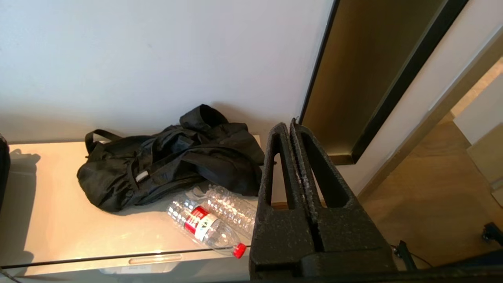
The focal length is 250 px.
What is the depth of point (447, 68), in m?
0.705
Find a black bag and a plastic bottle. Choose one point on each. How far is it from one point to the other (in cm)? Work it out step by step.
Black bag: at (140, 167), depth ~ 63.8 cm
Plastic bottle: at (205, 227), depth ~ 57.7 cm
Gap in the image plane ~ 21.9 cm
Depth gap = 63.8 - 57.7 = 6.1 cm
Straight-line distance = sqrt(gap in the image plane**2 + depth gap**2) = sqrt(21.9**2 + 6.1**2) = 22.7 cm
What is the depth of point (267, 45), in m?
0.565
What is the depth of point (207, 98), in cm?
67.9
